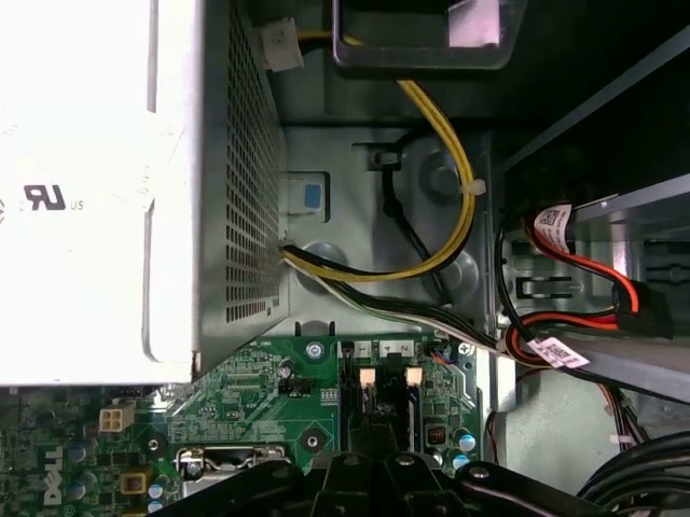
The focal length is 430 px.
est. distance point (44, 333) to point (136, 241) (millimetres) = 20
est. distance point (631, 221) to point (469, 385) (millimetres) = 102
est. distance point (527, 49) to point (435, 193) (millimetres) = 89
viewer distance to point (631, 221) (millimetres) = 157
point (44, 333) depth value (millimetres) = 65
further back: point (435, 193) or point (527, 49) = point (435, 193)
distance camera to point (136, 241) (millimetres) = 66
